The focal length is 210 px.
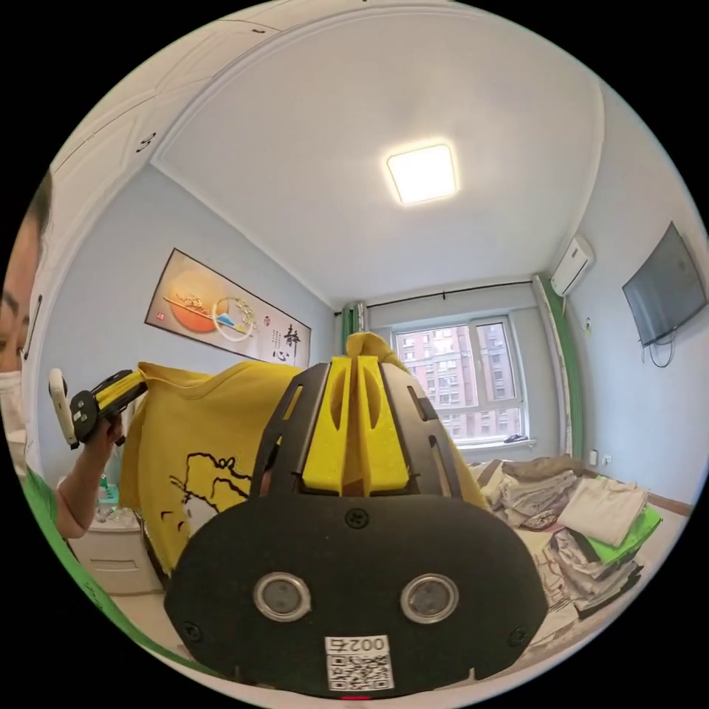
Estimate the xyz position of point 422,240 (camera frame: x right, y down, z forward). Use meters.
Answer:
(0.817, -1.482, 2.251)

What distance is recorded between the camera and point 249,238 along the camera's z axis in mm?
2192

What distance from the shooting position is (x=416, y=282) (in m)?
3.07

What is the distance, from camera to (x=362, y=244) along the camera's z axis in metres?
2.39

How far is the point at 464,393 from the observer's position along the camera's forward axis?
298.9 cm

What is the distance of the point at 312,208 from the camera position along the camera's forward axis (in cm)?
186.3

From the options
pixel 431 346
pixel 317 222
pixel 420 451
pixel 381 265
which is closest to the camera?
pixel 420 451

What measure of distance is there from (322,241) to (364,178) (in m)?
1.01

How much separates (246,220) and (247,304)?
1.03m

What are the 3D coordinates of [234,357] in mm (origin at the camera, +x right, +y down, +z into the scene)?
(-1362, -38, 2080)

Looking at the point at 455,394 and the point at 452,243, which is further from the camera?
the point at 455,394

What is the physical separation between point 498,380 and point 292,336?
126.59 inches

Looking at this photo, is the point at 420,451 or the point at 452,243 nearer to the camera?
the point at 420,451

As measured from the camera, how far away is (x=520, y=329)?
2.58m

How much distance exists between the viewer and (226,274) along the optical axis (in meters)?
1.97

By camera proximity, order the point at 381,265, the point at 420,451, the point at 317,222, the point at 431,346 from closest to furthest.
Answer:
1. the point at 420,451
2. the point at 317,222
3. the point at 381,265
4. the point at 431,346

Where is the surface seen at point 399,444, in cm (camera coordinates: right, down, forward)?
(1.5, 3.0, 7.0)

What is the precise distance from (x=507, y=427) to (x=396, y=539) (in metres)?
3.62

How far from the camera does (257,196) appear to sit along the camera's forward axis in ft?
5.34

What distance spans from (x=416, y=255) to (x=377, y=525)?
2968 millimetres

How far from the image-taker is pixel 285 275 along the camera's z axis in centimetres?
280.9

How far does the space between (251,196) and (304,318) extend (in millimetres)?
1890

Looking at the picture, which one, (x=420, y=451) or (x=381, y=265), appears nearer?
(x=420, y=451)
